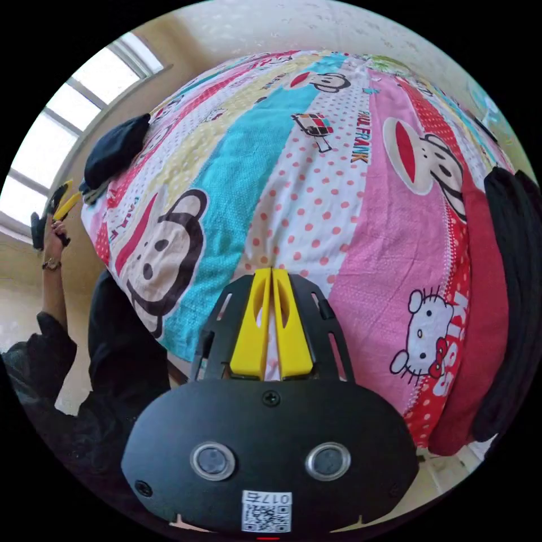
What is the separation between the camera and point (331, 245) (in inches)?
6.16

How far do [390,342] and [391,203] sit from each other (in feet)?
0.520

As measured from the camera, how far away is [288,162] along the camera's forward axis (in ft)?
0.633

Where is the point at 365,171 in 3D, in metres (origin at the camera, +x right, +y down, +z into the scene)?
(0.126, -0.144, 0.164)

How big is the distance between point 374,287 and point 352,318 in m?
0.038

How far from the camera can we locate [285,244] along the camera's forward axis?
6.70 inches

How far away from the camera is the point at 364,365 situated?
128 millimetres

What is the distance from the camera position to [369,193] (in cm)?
15.7

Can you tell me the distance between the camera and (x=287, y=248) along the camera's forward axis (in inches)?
6.66

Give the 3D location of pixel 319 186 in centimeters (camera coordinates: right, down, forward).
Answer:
(6.0, -11.5, 17.5)

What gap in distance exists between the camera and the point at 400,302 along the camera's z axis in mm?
130

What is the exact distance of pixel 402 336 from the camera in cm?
12.3

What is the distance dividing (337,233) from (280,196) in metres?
0.085

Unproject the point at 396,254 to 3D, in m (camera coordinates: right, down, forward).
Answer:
(0.133, -0.025, 0.138)

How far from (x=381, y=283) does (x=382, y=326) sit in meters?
0.043

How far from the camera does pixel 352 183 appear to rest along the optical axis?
166 millimetres

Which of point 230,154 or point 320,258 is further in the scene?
point 230,154

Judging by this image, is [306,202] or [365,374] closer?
[365,374]

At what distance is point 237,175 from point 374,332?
0.261 metres

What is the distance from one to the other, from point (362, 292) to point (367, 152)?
0.214 metres
